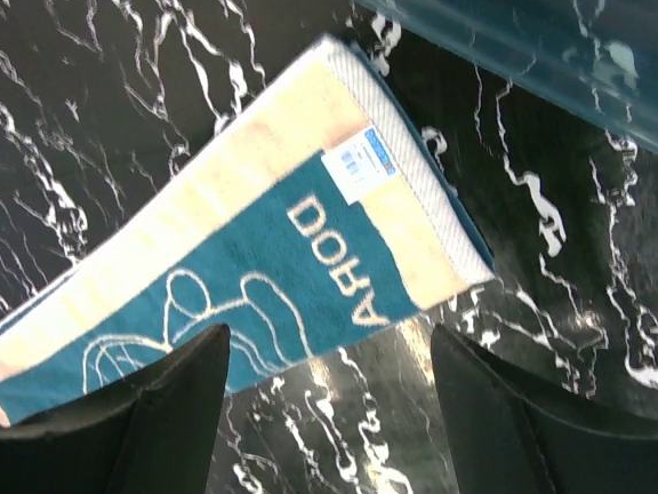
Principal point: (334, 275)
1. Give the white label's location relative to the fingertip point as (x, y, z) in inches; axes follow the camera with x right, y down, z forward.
[0.7, -3.5, 5.1]
